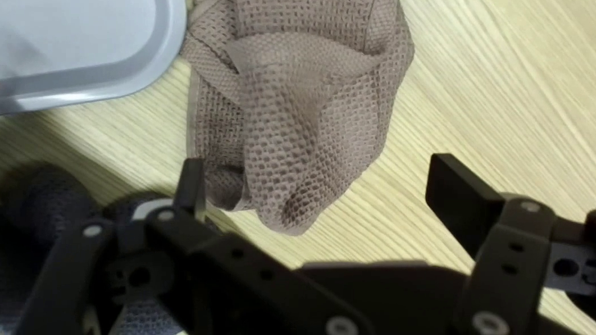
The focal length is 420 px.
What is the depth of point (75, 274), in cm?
8.9
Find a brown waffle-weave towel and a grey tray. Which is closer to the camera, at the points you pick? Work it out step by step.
Brown waffle-weave towel: pixel (299, 48), depth ≈ 22.4 cm
Grey tray: pixel (43, 4), depth ≈ 26.1 cm
Depths: 22.4 < 26.1
Closer: brown waffle-weave towel
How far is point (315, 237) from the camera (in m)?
0.348
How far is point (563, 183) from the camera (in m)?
0.352
